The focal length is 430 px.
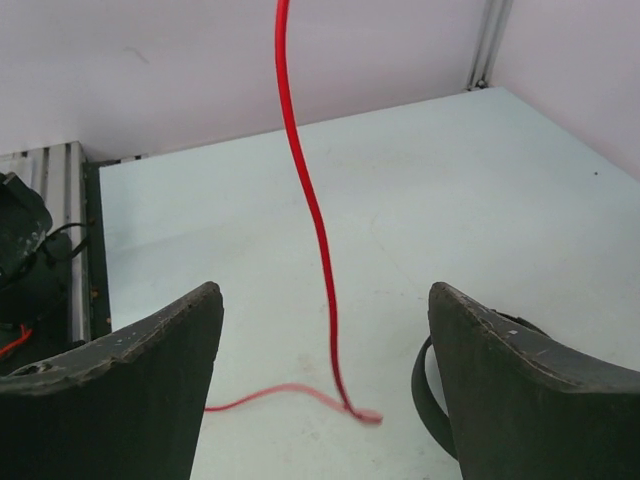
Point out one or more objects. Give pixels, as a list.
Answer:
- cable (311,199)

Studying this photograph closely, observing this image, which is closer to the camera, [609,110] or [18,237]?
[18,237]

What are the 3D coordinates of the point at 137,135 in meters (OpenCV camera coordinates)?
(-0.289, -0.166, 0.684)

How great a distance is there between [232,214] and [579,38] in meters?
0.58

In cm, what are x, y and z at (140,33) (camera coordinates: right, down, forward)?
(-24.6, -28.3, 58.9)

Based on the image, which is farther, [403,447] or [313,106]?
[313,106]

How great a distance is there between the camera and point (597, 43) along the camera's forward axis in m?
0.61

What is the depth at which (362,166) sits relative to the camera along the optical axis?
2.021 feet

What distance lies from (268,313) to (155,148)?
41.1 cm

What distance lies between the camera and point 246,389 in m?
0.39

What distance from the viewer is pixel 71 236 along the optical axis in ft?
1.68

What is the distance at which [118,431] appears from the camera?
0.08 m

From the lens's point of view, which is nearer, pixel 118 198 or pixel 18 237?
pixel 18 237

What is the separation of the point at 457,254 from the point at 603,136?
34.6cm

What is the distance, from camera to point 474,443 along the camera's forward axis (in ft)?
0.34

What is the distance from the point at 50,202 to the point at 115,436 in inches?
22.79

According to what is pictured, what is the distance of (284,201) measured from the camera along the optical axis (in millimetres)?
564

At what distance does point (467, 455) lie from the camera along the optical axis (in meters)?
0.11
